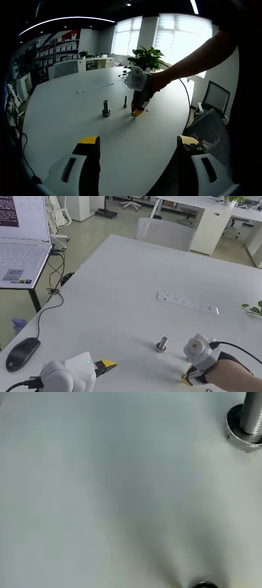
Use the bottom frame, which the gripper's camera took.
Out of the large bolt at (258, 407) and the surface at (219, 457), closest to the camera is the large bolt at (258, 407).
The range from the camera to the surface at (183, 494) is 136 millimetres.
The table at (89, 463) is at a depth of 170 millimetres.
